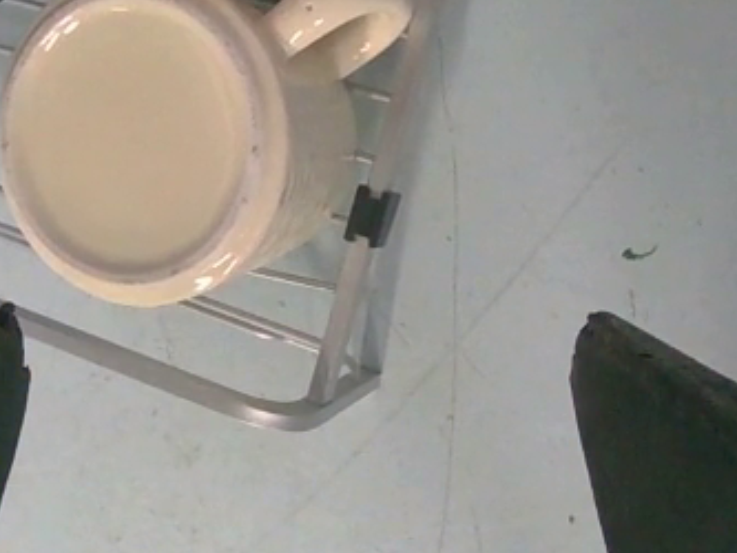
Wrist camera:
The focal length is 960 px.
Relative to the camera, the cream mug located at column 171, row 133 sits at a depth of 27.6 centimeters.
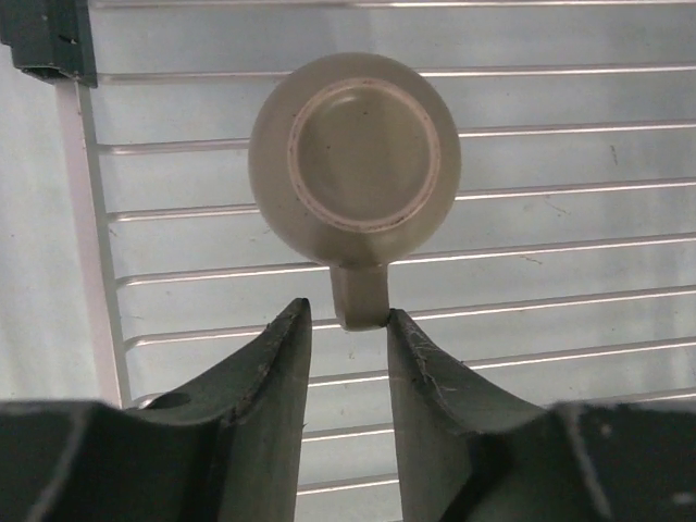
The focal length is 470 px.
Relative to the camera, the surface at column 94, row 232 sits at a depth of 14.8 centimeters.
